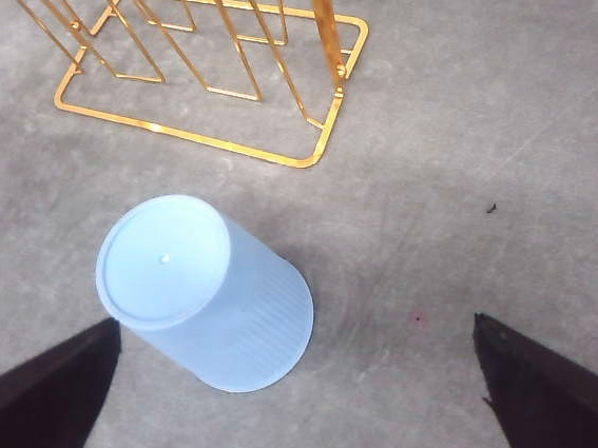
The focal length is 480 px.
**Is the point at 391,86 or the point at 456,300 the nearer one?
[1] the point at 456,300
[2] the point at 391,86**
1

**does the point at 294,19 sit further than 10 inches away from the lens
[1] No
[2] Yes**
2

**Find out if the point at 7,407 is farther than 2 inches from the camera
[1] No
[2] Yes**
2

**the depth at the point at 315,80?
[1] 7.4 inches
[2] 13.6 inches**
2

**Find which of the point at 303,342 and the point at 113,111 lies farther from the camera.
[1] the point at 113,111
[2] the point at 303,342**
1

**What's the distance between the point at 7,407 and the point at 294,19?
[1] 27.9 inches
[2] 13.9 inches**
2

